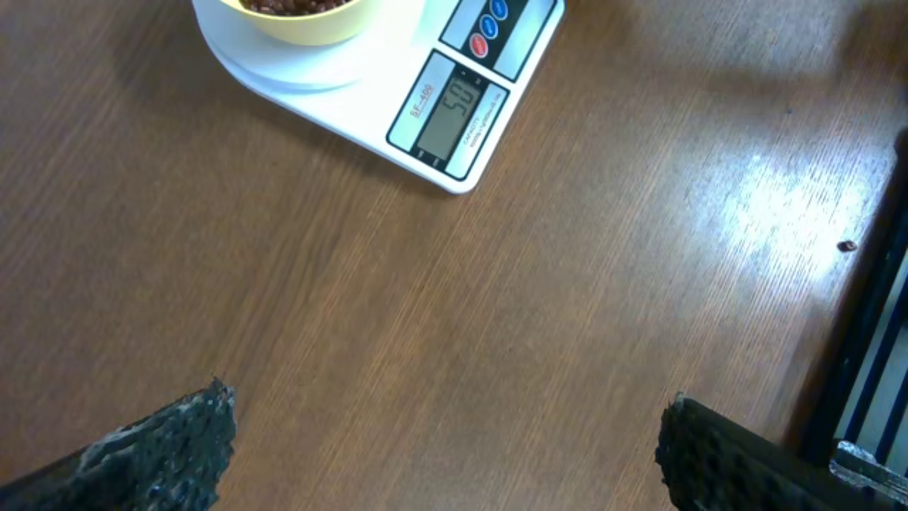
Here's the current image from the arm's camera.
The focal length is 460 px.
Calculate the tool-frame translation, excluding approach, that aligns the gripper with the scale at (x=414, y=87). 0.024 m left, 0.041 m up
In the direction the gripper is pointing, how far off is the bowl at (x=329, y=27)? approx. 0.198 m
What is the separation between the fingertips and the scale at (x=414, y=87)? approx. 0.237 m
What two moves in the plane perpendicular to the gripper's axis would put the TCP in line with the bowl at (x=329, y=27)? 0.065 m left, 0.074 m up
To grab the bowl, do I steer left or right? left
